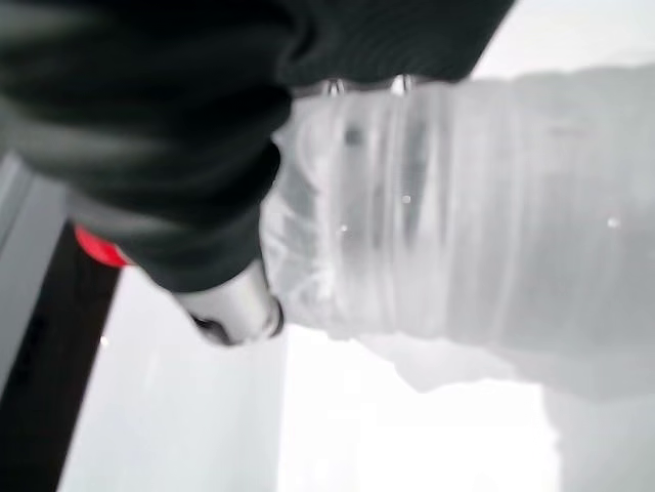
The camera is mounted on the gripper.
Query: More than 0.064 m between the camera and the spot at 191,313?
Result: Yes.
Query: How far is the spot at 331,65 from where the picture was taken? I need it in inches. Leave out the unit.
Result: 2.7
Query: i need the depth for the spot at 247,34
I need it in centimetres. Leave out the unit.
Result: 4.8
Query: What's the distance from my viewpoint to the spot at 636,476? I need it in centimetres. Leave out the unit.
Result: 13.3
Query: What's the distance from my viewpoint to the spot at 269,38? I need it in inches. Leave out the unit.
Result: 2.0
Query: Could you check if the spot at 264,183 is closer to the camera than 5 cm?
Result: No.
